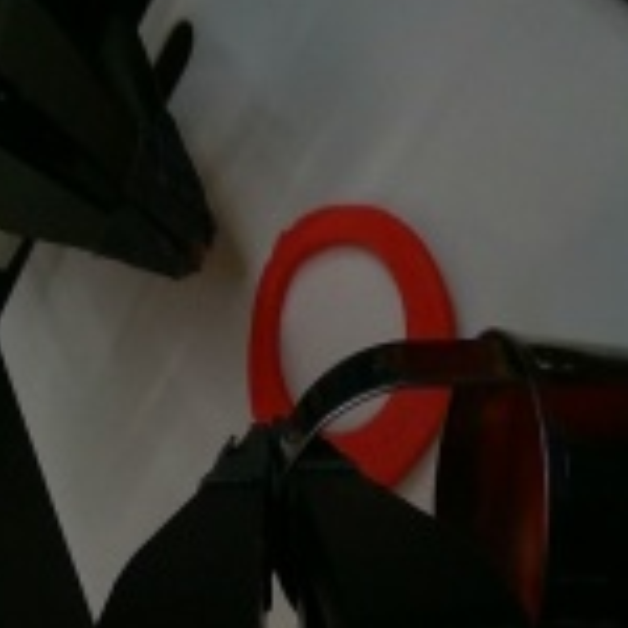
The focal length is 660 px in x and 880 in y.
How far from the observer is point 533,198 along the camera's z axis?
0.718ft

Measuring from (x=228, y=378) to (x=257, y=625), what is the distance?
0.202m

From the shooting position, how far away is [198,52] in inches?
12.16

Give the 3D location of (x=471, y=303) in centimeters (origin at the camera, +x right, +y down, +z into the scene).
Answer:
(5.1, -0.2, 22.5)

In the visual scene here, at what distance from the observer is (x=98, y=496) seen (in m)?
0.306

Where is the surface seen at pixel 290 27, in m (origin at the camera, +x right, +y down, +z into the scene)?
(-0.010, -0.089, 0.281)

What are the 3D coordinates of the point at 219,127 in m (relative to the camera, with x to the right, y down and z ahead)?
(-0.043, -0.062, 0.295)

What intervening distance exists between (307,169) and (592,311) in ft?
0.373

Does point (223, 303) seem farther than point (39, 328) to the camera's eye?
No

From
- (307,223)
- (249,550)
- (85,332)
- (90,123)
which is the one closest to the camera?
(249,550)

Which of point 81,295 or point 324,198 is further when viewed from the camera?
point 81,295

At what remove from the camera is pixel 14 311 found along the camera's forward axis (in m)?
0.363

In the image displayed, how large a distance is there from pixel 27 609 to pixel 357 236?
0.755 feet

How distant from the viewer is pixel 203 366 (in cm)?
28.2

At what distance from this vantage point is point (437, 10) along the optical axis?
0.810ft

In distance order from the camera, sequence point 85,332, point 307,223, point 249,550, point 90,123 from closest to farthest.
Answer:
point 249,550, point 90,123, point 307,223, point 85,332

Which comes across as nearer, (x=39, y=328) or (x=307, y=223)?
(x=307, y=223)

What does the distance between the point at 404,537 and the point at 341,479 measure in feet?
0.069

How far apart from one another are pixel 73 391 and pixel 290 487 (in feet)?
0.798

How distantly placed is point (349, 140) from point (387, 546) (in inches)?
7.25

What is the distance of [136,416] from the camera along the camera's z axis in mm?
299

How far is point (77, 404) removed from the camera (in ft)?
1.059

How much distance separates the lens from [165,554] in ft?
0.286
